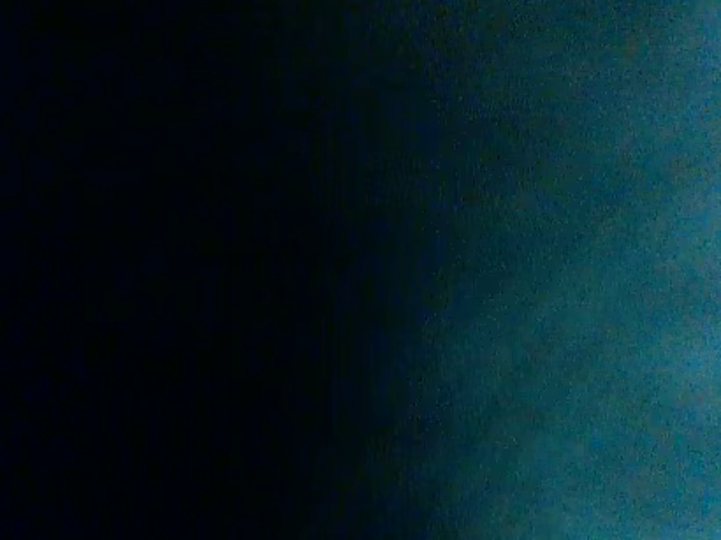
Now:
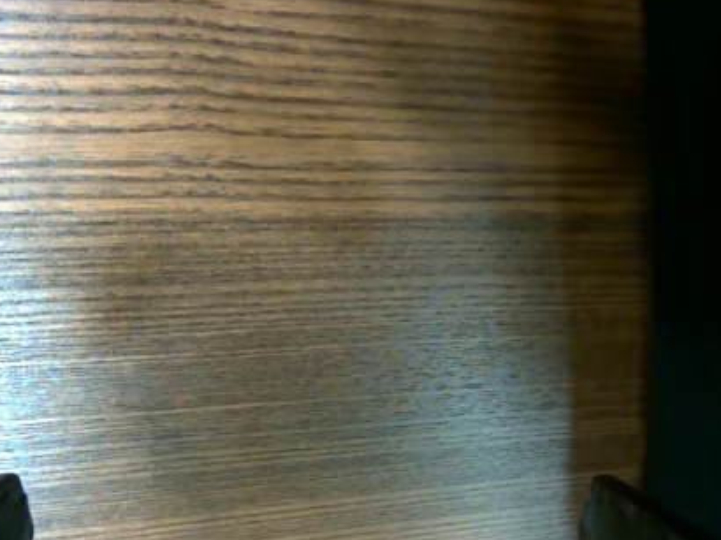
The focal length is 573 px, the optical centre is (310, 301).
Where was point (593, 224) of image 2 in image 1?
out of view
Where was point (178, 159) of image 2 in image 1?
out of view
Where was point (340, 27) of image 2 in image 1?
out of view
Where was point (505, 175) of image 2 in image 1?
out of view
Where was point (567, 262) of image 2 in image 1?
out of view
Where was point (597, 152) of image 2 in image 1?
out of view
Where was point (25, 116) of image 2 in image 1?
out of view
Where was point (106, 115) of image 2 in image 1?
out of view
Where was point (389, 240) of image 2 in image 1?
out of view
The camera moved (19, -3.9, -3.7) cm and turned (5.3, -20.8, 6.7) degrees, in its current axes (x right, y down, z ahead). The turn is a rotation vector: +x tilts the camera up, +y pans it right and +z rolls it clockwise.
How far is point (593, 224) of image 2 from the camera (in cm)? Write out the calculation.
Match in image 1: out of view, so can't triangulate
Depth by eye ≈ 12.8 cm
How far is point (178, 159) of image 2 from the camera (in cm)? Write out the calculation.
Match in image 1: out of view, so can't triangulate
Depth by eye ≈ 10.4 cm
